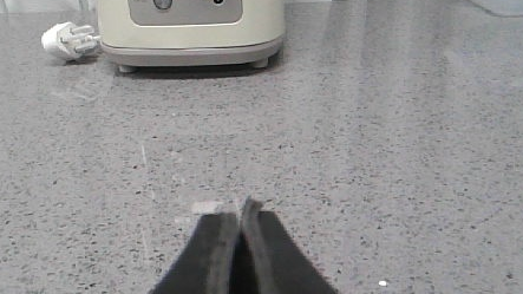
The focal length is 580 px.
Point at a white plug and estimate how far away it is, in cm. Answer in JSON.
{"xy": [69, 41], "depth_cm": 48.5}
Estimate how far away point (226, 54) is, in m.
0.436
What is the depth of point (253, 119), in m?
0.375
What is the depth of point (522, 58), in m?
0.465
